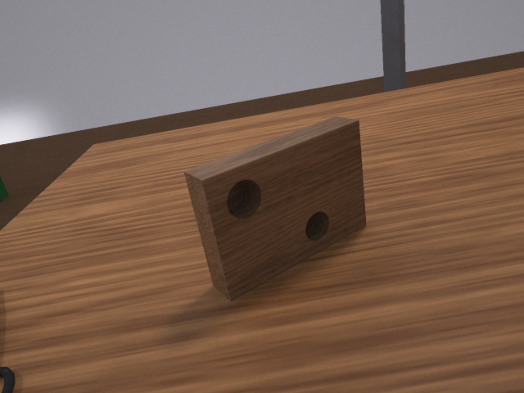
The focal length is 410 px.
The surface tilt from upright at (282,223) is 0 degrees.
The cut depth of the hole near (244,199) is 20 millimeters.
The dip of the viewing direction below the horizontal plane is 24 degrees.
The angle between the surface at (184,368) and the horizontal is 0 degrees.
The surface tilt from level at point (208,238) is 90 degrees.
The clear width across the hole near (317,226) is 22 millimeters.
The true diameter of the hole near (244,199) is 25 millimeters.
